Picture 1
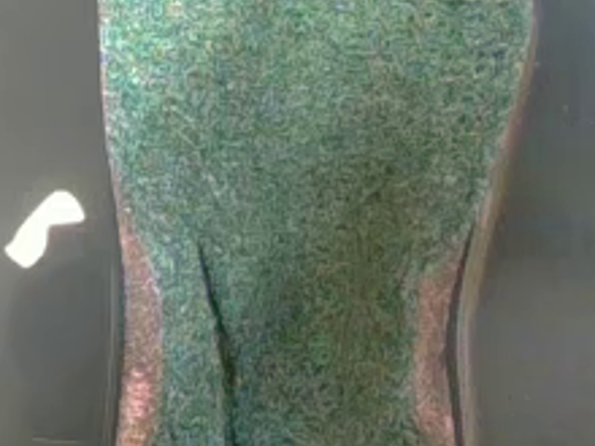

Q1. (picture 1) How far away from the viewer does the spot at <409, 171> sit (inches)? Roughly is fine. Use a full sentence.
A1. Relative to the camera, the spot at <409, 171> sits at a depth of 5 in.

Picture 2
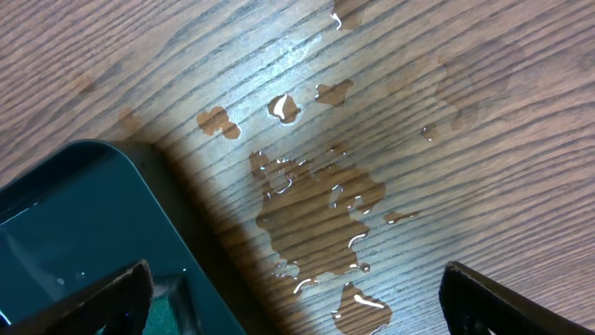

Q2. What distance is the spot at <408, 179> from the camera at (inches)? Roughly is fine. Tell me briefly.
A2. The spot at <408, 179> is at a depth of 7 in.

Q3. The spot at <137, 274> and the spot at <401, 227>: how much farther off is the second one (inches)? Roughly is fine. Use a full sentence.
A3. The spot at <401, 227> is more remote from the camera than the spot at <137, 274> by 4 in.

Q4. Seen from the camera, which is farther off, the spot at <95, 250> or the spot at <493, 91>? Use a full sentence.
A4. Of the spot at <95, 250> and the spot at <493, 91>, the more distant from the viewpoint is the spot at <95, 250>.

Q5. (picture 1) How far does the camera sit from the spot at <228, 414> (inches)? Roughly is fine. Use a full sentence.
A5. Seen from the camera, the spot at <228, 414> lies at a depth of 5 in.

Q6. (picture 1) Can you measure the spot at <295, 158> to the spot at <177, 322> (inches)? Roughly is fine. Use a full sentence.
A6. In the real scene, the spot at <295, 158> and the spot at <177, 322> are separated by 1 in, point to point.

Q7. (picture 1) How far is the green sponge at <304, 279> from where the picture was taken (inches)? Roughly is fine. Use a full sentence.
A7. The estimated depth of the green sponge at <304, 279> from the camera is 5 in.

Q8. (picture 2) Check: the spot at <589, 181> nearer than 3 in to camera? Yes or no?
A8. No.

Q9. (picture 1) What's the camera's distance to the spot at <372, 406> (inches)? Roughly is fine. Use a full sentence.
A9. In camera coordinates, the spot at <372, 406> has a depth of 5 in.

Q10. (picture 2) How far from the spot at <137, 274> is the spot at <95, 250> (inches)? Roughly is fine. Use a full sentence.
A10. The vector from the spot at <95, 250> to the spot at <137, 274> has a length of 6 in.

